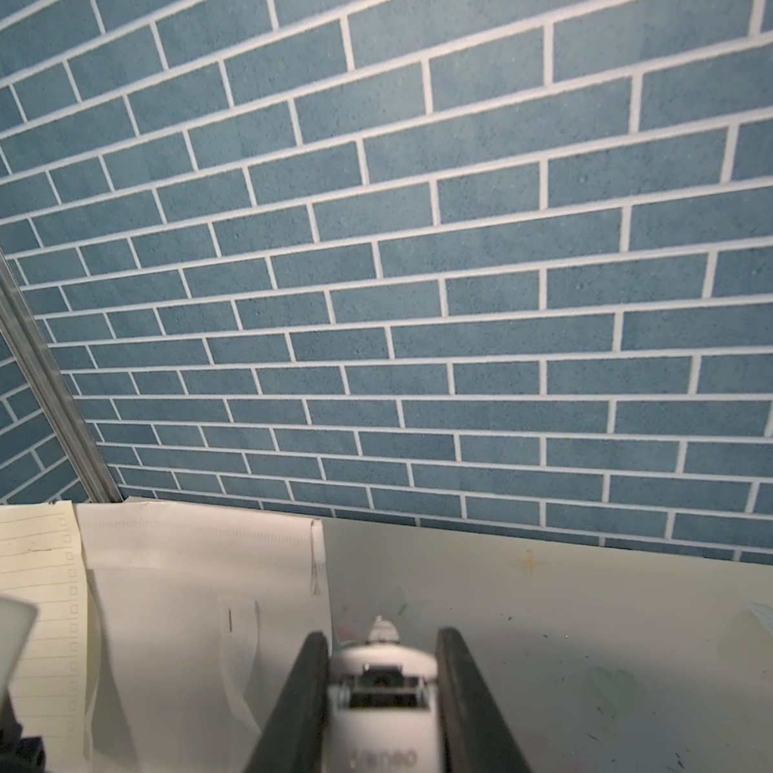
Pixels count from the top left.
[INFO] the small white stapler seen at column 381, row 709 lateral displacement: right: 1 mm
